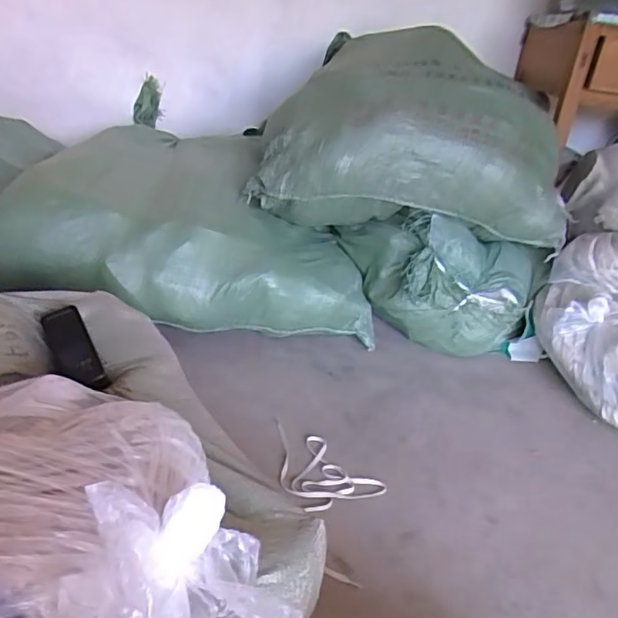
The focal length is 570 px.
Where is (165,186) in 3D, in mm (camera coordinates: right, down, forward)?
(-356, -305, 1424)

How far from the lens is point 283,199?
4.526 feet

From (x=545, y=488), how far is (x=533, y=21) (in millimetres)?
1436

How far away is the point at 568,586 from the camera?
33.57 inches

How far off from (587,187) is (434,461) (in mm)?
900

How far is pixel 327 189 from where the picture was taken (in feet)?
4.38

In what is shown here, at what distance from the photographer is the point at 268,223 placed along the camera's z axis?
56.87 inches

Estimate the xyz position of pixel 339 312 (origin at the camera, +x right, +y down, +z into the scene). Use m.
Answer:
(0.072, 0.008, 1.365)

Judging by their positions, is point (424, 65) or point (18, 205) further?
point (424, 65)

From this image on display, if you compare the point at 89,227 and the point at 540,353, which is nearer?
the point at 89,227

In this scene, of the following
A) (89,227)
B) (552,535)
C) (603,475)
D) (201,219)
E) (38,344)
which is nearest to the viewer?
(38,344)

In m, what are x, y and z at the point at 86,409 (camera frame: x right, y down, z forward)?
(-0.237, 0.107, 0.613)

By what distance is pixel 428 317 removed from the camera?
140.3cm

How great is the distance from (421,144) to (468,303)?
388mm

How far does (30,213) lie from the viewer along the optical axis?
1.24m

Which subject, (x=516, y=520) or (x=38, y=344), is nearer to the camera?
(x=38, y=344)

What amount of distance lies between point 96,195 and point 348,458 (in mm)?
843

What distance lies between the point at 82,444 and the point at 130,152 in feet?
4.24

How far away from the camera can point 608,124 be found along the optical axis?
1924 mm

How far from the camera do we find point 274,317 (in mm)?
1323

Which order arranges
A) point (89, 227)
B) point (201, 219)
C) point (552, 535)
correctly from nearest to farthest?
1. point (552, 535)
2. point (89, 227)
3. point (201, 219)

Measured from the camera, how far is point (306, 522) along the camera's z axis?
62.7cm

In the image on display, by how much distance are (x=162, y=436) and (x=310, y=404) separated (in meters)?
0.68
